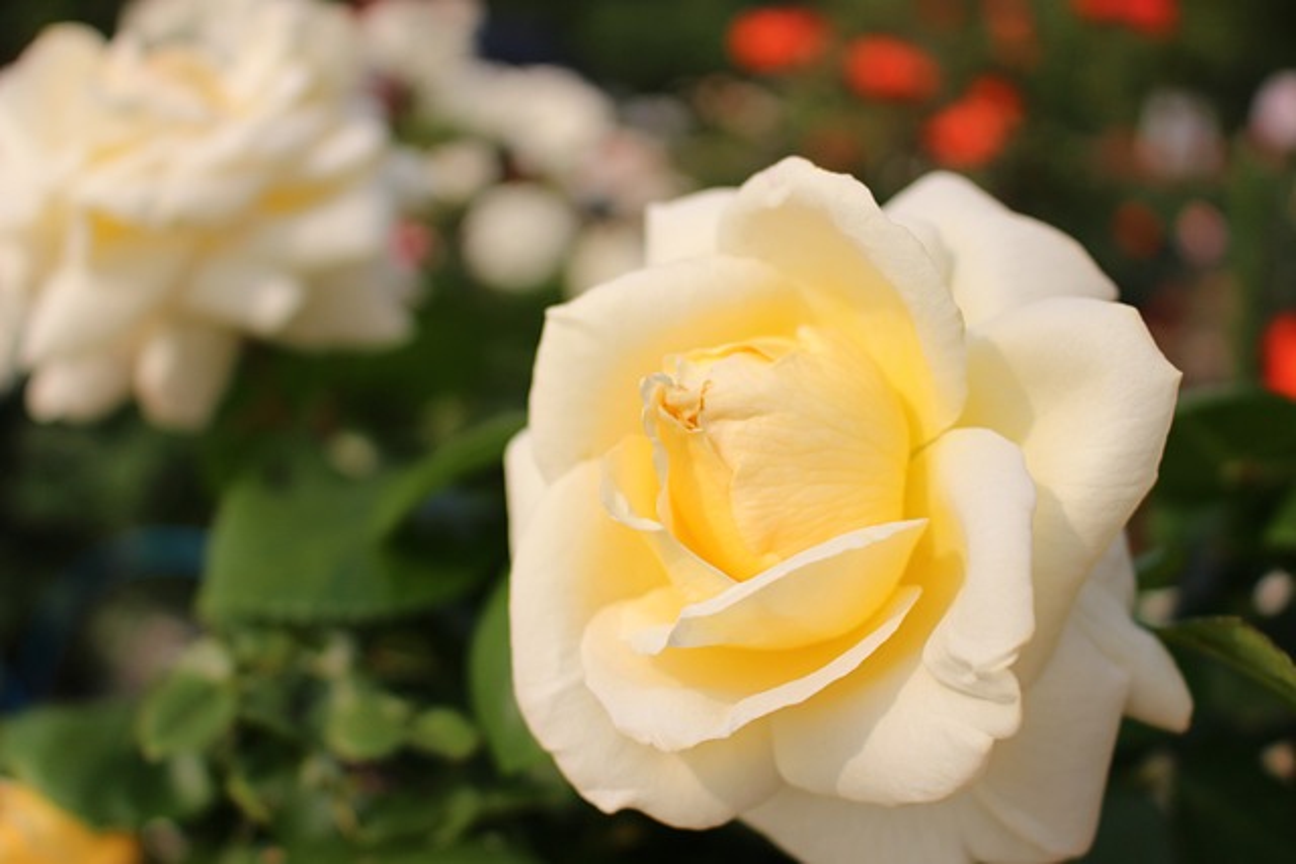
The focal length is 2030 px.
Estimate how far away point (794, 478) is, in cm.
37.1
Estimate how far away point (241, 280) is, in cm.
48.8
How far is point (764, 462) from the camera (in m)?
0.372
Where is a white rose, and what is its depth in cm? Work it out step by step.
Location: (531, 114)
Opposite edges: (448, 88), (606, 134)
Size in pixels = sqrt((606 - 448)^2 + (134 - 88)^2) = 165 px
Physical size: about 7.1 cm
Depth = focal length * physical size / size in pixels = 2030 * 7.1 / 165 = 87.4 cm
